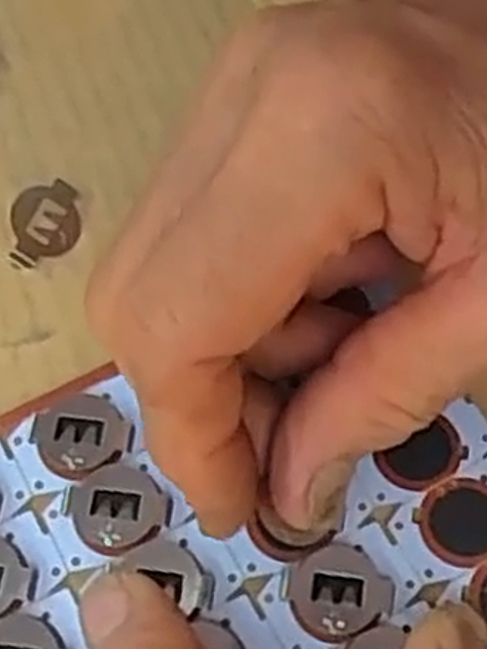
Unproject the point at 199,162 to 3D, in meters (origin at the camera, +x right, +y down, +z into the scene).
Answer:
(-0.007, -0.027, 0.179)

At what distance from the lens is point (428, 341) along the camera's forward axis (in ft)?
0.61

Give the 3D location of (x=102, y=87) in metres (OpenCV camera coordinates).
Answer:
(-0.035, -0.059, 0.266)

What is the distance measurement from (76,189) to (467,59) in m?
0.12

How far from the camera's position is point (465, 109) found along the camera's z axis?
161 millimetres

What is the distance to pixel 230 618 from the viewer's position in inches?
8.05

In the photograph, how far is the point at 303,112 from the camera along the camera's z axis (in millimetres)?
156

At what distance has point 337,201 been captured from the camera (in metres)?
0.16

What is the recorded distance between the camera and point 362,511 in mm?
213

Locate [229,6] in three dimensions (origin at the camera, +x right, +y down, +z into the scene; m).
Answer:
(-0.004, -0.083, 0.277)

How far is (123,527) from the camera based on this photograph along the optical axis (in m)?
0.21

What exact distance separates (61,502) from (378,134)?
4.14 inches

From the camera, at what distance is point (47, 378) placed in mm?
230

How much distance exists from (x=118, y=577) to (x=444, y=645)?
0.06 m

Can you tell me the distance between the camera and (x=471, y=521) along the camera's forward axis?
0.21 meters
